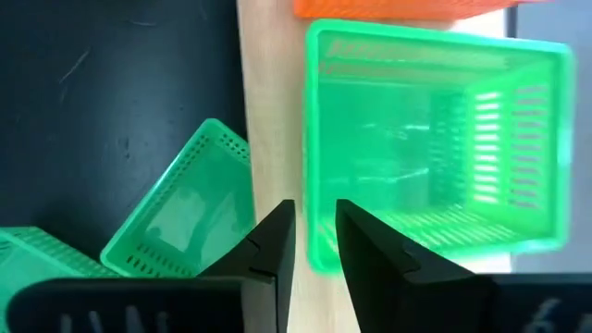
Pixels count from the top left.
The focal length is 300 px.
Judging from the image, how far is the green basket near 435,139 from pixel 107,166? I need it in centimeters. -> About 30.0 cm apart.
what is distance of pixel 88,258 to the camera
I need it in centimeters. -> Maybe 28.7 cm.
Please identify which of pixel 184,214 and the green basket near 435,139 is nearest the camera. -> Looks like the green basket near 435,139.
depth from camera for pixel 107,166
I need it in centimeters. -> I'd estimate 29.6 cm.
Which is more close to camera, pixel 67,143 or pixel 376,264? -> Pixel 376,264 is nearer.
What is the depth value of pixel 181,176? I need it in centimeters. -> Roughly 30.7 cm.
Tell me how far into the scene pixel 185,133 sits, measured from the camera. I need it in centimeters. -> Pixel 185,133 sits about 31.2 cm away.
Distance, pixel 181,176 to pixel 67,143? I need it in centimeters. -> It's about 10.8 cm.
